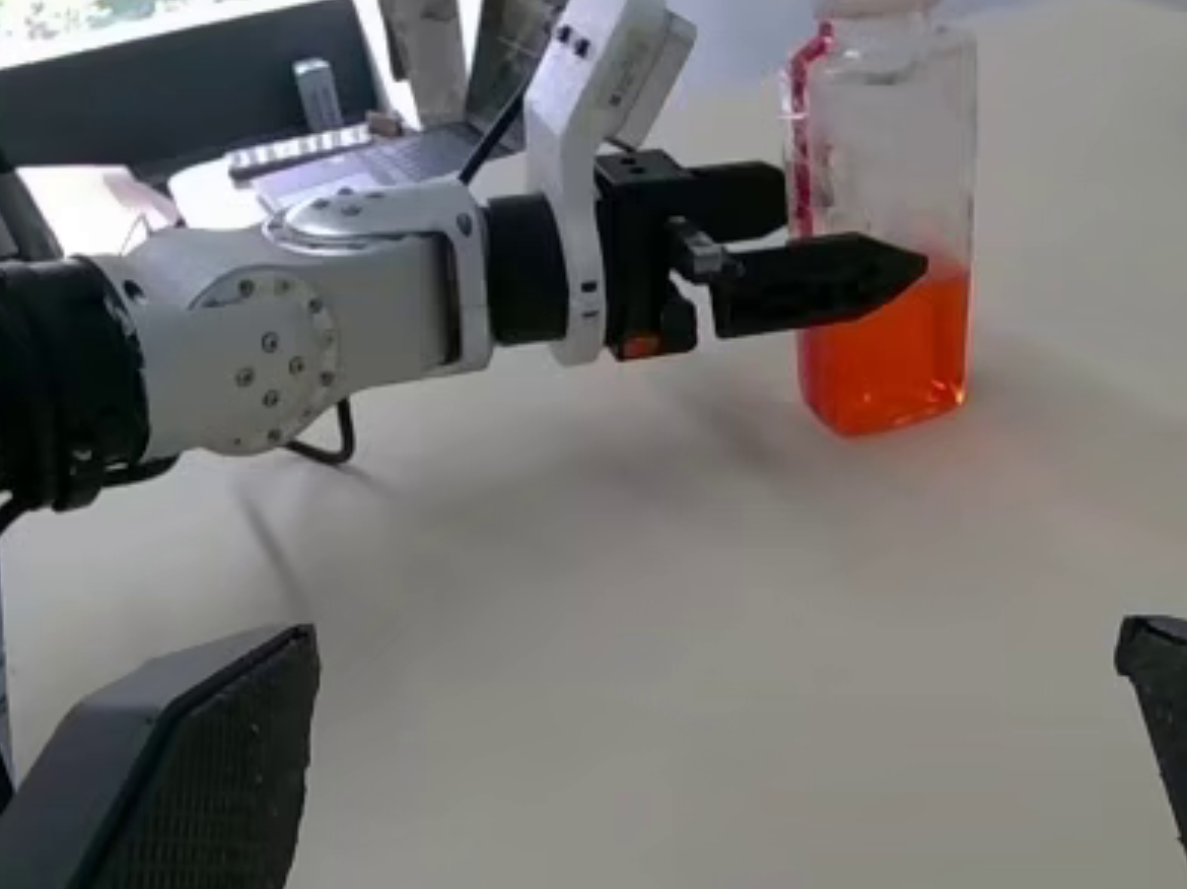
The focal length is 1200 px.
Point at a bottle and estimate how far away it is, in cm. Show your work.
Location: (881, 108)
Edge pixels: (789, 188), (972, 188)
Apparent size = 972 - 789 = 183 px
Real size ≈ 5.6 cm
Depth = focal length * real size / apparent size = 1200 * 5.6 / 183 = 36.7 cm
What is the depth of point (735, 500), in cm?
39.7
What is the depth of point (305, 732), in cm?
10.1
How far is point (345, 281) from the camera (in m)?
0.35
